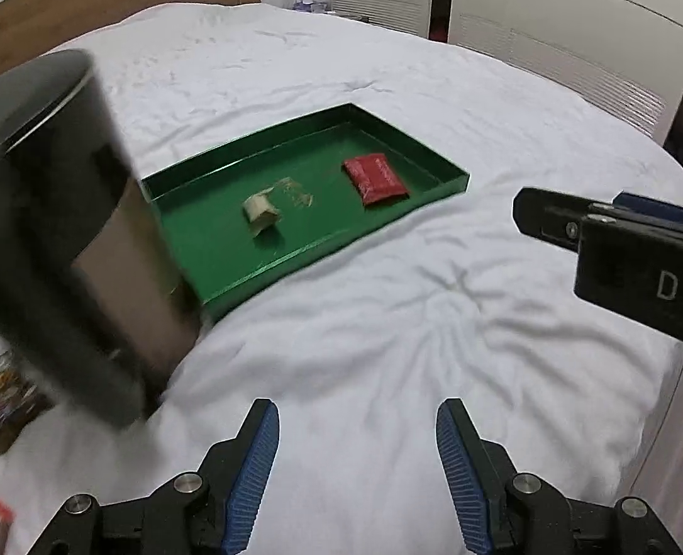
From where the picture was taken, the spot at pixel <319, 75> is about 67.4 centimeters away.
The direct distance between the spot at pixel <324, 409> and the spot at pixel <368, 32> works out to 104.9 centimeters.
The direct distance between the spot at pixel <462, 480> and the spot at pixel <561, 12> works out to 164.8 centimeters.
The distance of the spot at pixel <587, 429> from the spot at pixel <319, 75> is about 70.7 centimeters.
